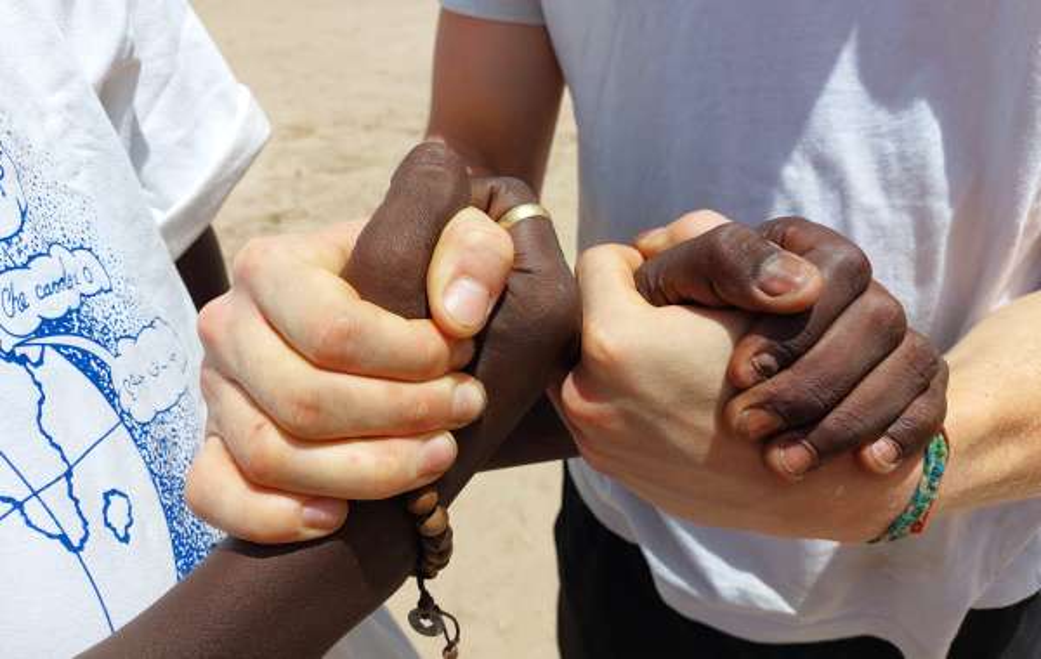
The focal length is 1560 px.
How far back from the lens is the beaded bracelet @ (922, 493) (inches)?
It's roughly 22.8 in from the lens.
